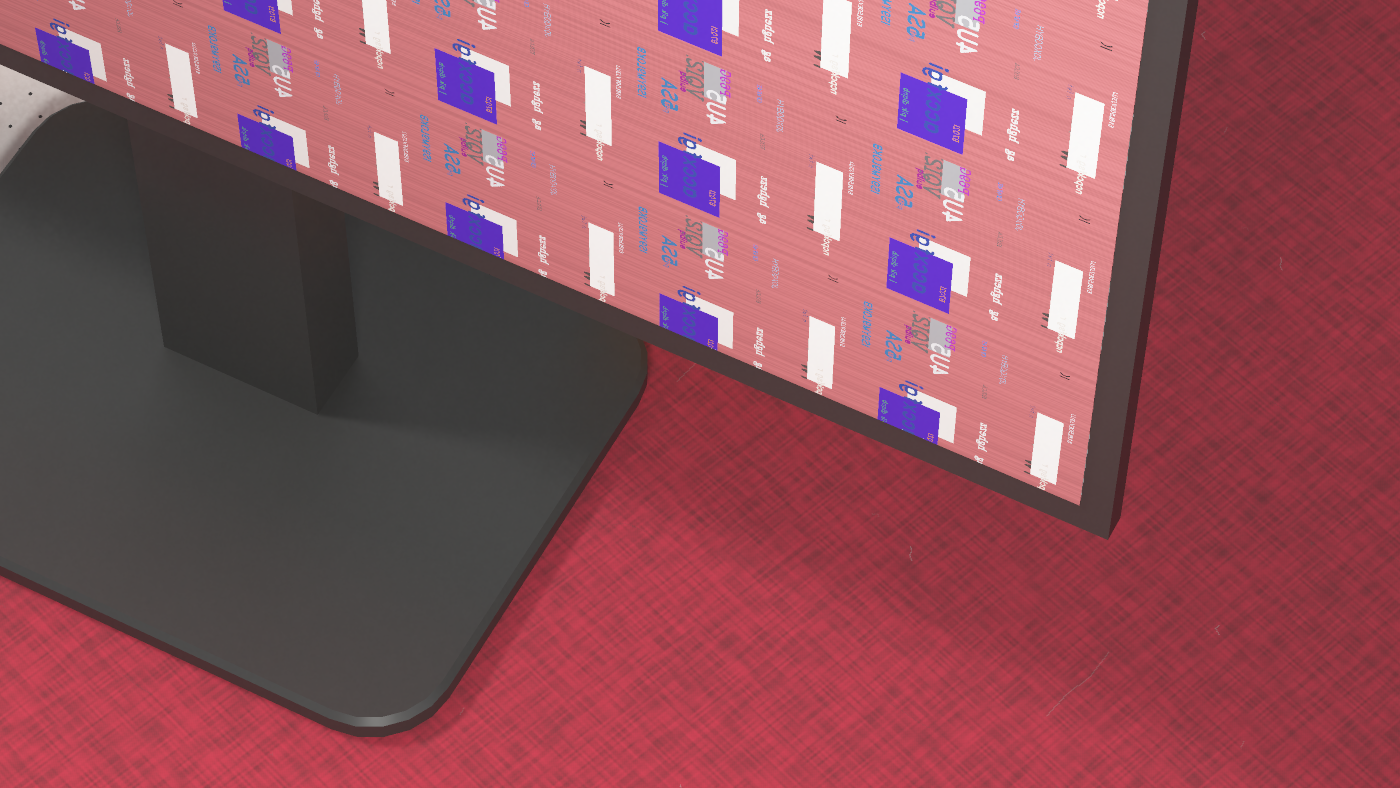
Which is farther away in this picture, the point at (671,179) or the point at (1146,608)?
=> The point at (1146,608)
Checking: how far is the point at (421,695) from the point at (764,25)? Roughly is fine.
=> 1 ft
8 ft: is the point at (764,25) farther than that from the camera? (yes/no)
=> No
